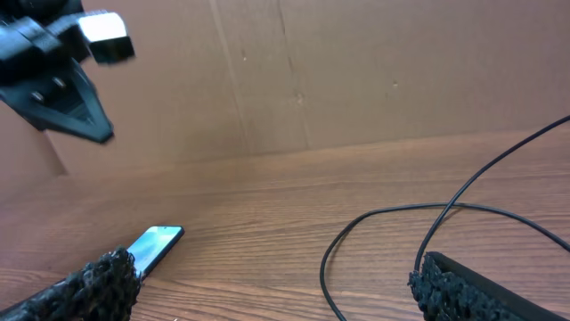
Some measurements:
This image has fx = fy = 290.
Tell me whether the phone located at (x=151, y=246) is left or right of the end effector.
left
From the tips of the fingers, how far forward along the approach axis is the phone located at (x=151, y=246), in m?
0.274 m
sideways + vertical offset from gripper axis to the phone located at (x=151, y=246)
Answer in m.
left: 0.203 m and down: 0.235 m
